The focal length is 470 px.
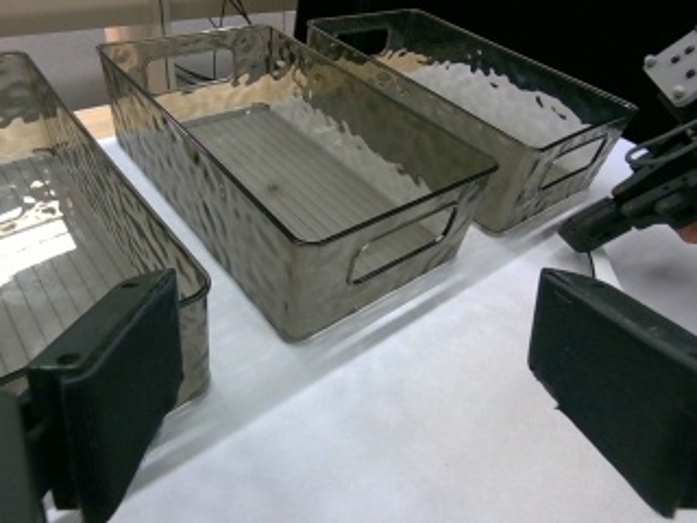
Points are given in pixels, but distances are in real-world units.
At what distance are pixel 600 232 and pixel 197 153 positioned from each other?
274mm

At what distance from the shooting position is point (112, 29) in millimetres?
1478

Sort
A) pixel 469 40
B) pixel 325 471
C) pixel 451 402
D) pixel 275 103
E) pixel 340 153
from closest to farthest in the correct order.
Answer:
pixel 325 471, pixel 451 402, pixel 340 153, pixel 275 103, pixel 469 40

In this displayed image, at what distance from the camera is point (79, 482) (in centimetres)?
6.3

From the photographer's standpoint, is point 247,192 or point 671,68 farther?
point 671,68

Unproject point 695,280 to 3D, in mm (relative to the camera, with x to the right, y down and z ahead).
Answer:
(260, 14, 368)

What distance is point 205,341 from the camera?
0.205 m

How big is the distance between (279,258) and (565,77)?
1.139 feet

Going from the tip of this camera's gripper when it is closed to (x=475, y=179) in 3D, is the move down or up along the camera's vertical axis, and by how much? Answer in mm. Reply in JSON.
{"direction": "up", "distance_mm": 55}

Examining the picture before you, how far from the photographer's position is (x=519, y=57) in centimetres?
45.8

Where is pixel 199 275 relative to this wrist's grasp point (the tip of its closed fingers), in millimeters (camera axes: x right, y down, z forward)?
(-64, -2, 76)

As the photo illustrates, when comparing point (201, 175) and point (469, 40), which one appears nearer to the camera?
point (201, 175)

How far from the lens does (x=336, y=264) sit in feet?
0.772

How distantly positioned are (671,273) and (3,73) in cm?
50.0

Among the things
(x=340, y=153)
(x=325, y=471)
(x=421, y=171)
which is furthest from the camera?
(x=340, y=153)

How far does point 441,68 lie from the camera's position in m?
0.526

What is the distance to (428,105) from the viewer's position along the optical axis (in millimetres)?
364

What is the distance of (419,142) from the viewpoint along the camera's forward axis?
334mm

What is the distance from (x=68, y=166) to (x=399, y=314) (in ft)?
0.832

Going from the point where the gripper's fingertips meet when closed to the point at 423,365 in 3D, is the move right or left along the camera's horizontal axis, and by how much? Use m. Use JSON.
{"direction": "right", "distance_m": 0.039}

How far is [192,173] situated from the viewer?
27.7 centimetres

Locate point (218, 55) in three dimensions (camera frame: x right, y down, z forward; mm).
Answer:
(-113, -179, 404)

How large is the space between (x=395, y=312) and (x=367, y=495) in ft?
0.369

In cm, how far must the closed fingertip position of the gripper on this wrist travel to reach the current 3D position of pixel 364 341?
16.6

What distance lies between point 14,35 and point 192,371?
157.6 centimetres

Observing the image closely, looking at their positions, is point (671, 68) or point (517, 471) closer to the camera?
point (517, 471)

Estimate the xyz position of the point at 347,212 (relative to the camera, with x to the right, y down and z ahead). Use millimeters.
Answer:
(-2, -37, 357)
